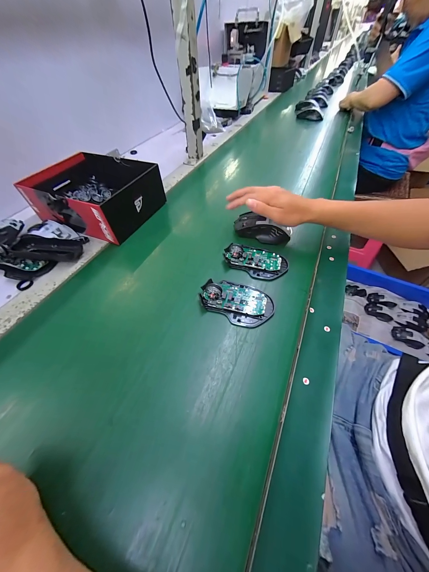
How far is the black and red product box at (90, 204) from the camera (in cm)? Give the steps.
Edge pixels: (14, 184), (161, 208)
Real span ≈ 34.3 cm
Span in pixels = √((161 - 14)² + (208 - 184)²) = 149 px
Focal length ≈ 210 px
Depth = focal length × real span / span in pixels = 210 × 34.3 / 149 = 48.3 cm
